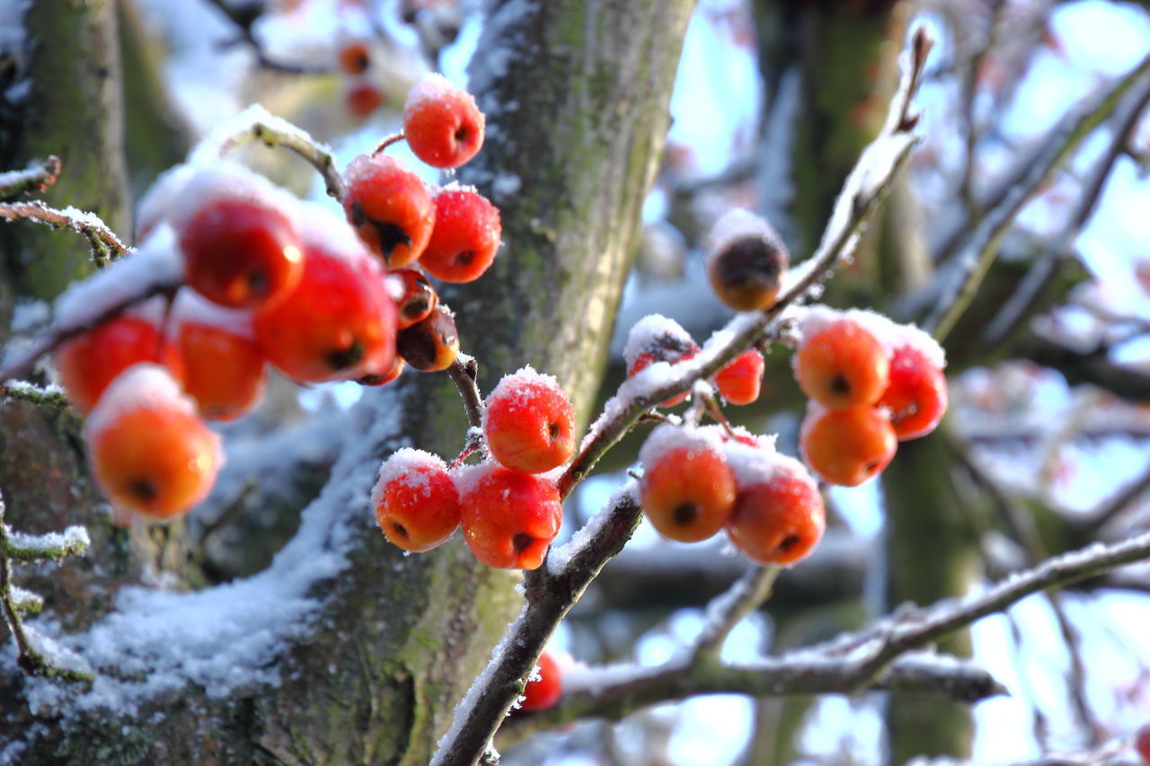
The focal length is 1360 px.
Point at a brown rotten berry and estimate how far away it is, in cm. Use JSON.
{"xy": [746, 261], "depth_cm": 20.0}
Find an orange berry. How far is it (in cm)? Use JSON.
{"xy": [151, 445], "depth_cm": 17.4}
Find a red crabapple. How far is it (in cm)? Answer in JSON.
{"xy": [331, 315], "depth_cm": 18.4}
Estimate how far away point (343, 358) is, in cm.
18.5
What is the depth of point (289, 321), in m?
0.183
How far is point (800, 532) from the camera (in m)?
0.226
